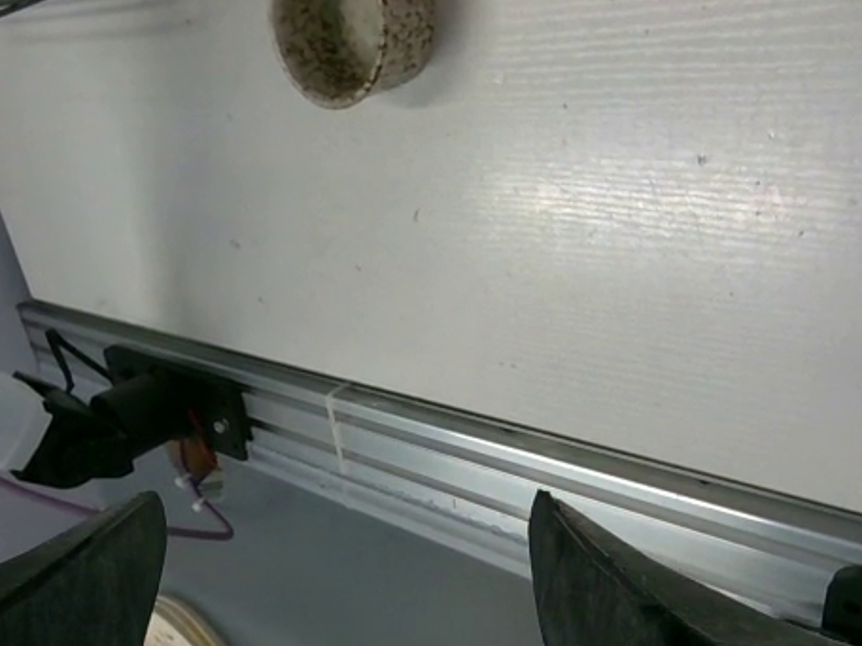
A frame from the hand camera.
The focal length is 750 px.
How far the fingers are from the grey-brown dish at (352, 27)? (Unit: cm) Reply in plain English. Measured from the fingertips, the grey-brown dish is 28.8 cm away.
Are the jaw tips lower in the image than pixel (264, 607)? No.
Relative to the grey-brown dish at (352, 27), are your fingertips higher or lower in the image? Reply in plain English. The fingertips are lower in the image.
